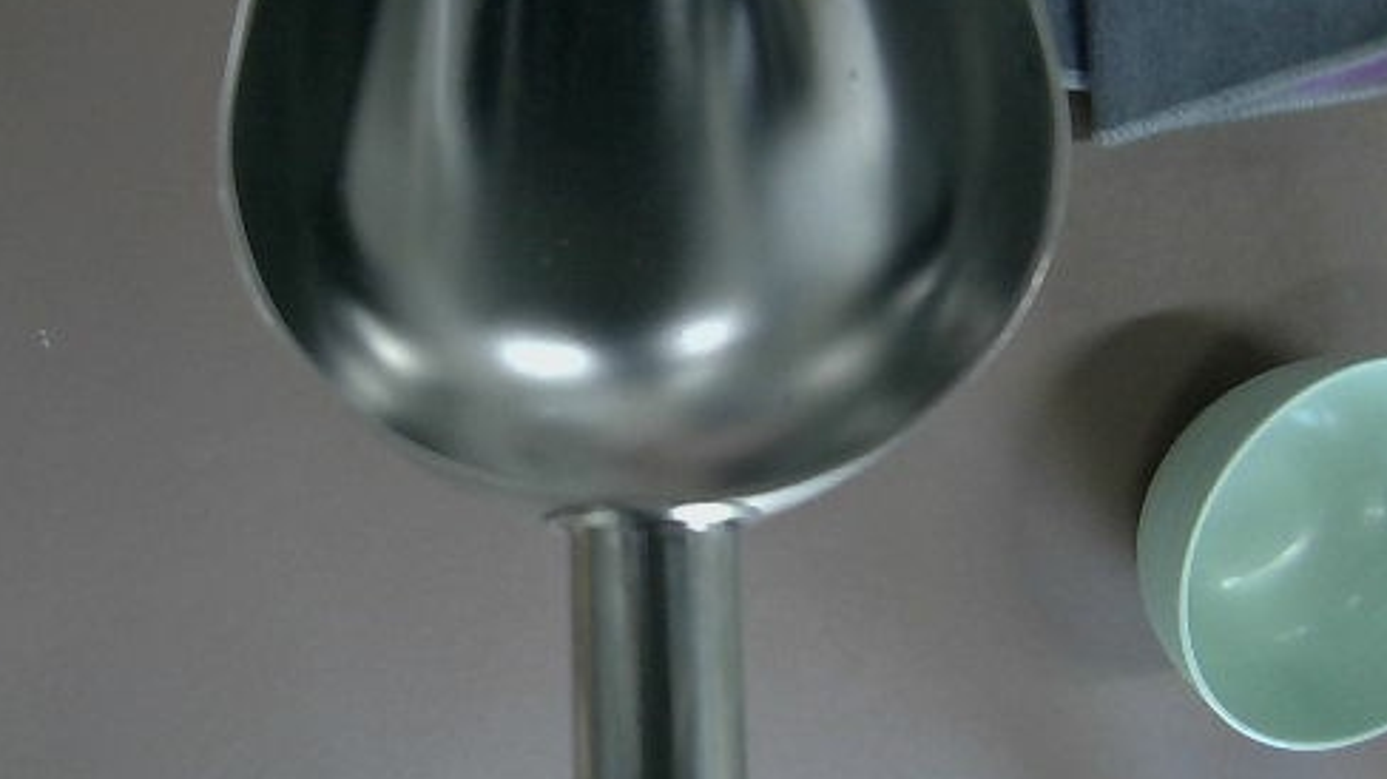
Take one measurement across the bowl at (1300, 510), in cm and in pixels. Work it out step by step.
True span ≈ 12.9 cm
Edge pixels: (1296, 365), (1296, 749)
Apparent span = 749 − 365 = 384 px
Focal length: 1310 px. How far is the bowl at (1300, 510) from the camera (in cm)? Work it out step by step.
Depth = focal length × true span / apparent span = 1310 × 12.9 / 384 = 44.0 cm
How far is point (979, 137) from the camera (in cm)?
11.0
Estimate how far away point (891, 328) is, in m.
0.11
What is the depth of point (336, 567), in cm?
41.0
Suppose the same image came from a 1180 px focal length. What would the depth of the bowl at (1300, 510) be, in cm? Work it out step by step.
Depth = focal length × true span / apparent span = 1180 × 12.9 / 384 = 39.6 cm
